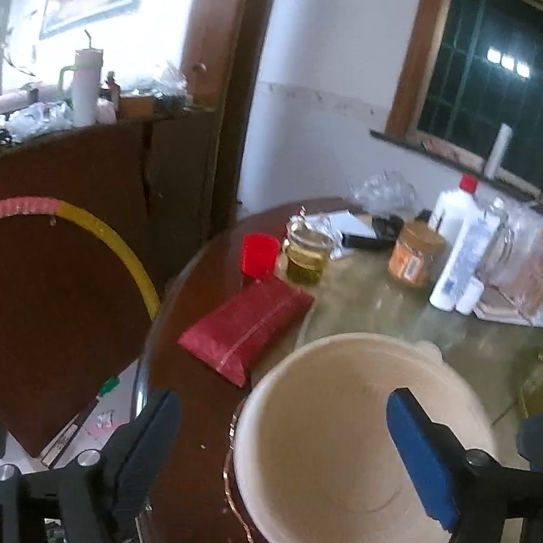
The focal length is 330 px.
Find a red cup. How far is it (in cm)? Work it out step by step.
Pixel: (260, 256)
Edges: (240, 255), (277, 258)
Span in pixels = sqrt((277 - 240)^2 + (258 - 255)^2) = 37 px
Real span: about 5.2 cm
Distance from the camera = focal length * real span / span in pixels = 330 * 5.2 / 37 = 46.4 cm
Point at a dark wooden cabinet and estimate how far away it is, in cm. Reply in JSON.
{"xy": [32, 284], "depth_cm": 69.8}
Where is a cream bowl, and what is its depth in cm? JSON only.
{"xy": [339, 454], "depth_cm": 17.9}
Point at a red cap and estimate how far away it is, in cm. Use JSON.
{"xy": [468, 184], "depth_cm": 42.2}
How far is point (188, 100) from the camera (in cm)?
119.1
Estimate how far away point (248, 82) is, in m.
1.330
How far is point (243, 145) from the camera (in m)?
1.562
